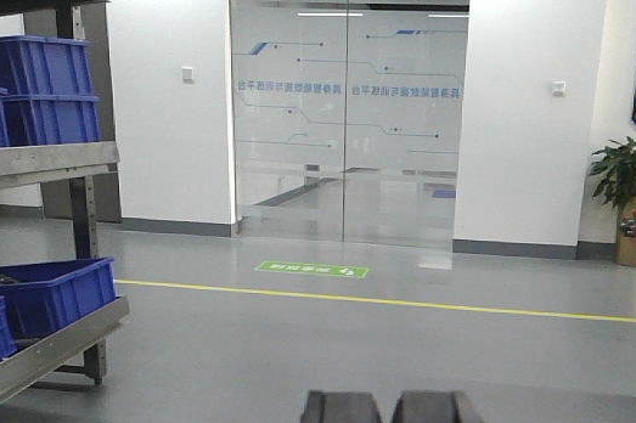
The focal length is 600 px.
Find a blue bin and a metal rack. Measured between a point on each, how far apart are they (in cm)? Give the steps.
Blue bin: at (37, 66), depth ≈ 166.6 cm
Metal rack: at (74, 163), depth ≈ 180.0 cm
Difference across the image ≈ 24.9 cm
Depth difference = 180.0 - 166.6 = 13.4 cm
Total distance = sqrt(difference across the image^2 + depth difference^2) = sqrt(24.9^2 + 13.4^2) = 28.3 cm
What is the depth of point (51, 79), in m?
1.73
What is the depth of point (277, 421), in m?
2.04
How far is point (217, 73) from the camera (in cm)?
465.2
